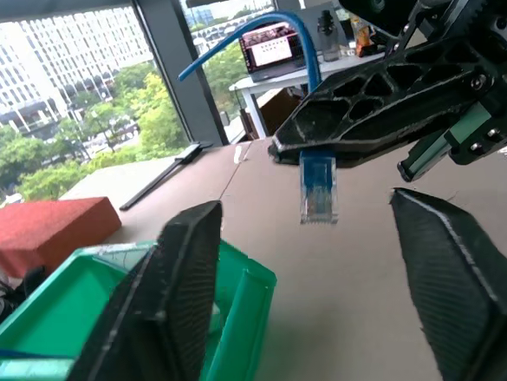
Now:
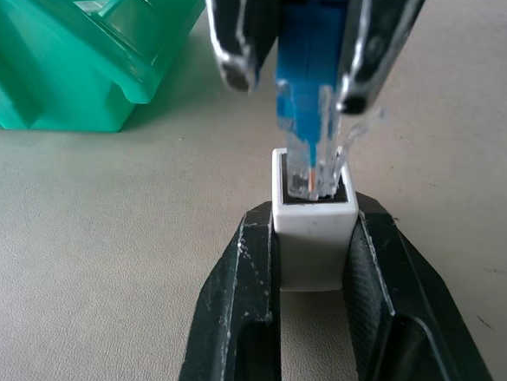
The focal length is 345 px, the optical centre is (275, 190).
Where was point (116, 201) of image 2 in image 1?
out of view
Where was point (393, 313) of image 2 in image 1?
on the gripper
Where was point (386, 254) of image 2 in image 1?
on the gripper
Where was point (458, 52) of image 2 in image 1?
hidden
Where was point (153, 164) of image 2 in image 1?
out of view
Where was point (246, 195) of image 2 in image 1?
out of view
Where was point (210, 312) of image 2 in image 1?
on the gripper
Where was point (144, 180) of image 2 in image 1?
out of view
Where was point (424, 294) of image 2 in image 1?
on the gripper
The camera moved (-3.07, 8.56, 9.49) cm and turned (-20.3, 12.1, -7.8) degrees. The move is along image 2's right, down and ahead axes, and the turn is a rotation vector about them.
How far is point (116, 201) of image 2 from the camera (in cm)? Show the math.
In image 1: out of view, so can't triangulate
Depth by eye ≈ 11.2 cm
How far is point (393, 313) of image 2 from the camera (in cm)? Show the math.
In image 1: it moves with the camera, so can't triangulate
Depth by eye ≈ 5.7 cm
